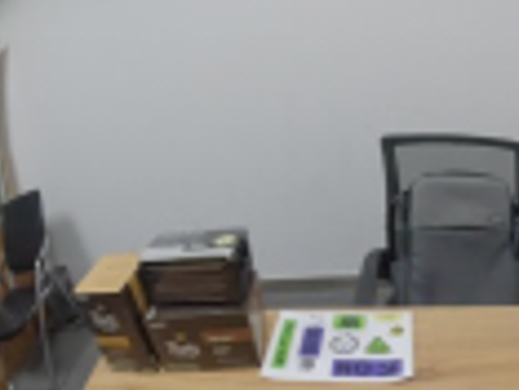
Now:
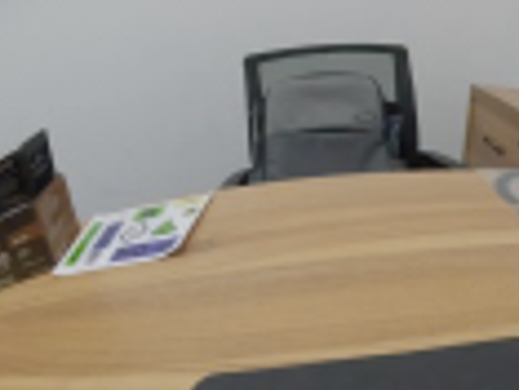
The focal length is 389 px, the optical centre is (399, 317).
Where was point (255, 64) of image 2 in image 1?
[392, 145]
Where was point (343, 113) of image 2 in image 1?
[478, 213]
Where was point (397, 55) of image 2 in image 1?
[518, 152]
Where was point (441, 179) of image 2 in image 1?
out of view
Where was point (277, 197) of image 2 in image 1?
[470, 326]
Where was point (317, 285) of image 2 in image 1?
out of view
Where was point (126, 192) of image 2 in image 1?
hidden
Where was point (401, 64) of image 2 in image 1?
out of view
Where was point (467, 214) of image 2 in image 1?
out of view
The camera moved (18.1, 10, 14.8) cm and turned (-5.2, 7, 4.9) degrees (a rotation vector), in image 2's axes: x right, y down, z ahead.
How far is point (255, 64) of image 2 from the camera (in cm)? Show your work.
In image 1: (392, 145)
Lens distortion: too large to triangulate
Depth: about 74.9 cm
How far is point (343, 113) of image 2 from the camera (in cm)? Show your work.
In image 1: (478, 213)
Lens distortion: too large to triangulate
Depth: about 76.9 cm
